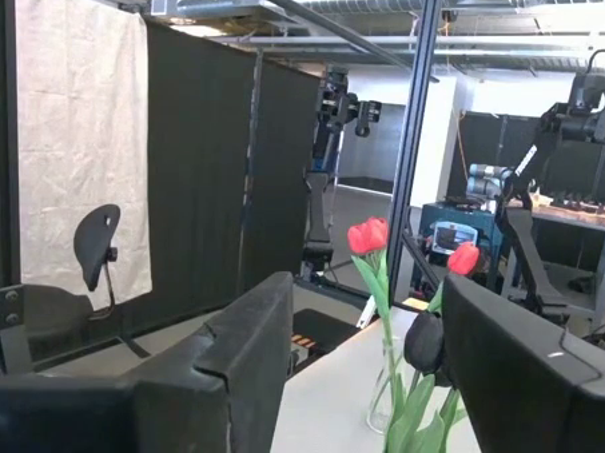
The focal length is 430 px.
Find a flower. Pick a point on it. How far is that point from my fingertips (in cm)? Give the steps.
Where the fingertips would meet: at (372, 288), depth ≈ 10.9 cm
Flower: at (369, 233), depth ≈ 65.5 cm
Forward = object depth - fingertip depth = 65.5 - 10.9 = 54.6 cm
Right of the fingertips ≈ 4.8 cm
Down from the fingertips ≈ 0.9 cm
Total distance = sqrt(forward^2 + right^2 + down^2) = sqrt(54.6^2 + 4.8^2 + 0.9^2) = 54.8 cm
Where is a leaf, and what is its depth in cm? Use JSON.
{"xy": [401, 432], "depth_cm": 34.1}
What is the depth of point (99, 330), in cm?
229.5
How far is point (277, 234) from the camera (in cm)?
332.4
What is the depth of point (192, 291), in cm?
276.7
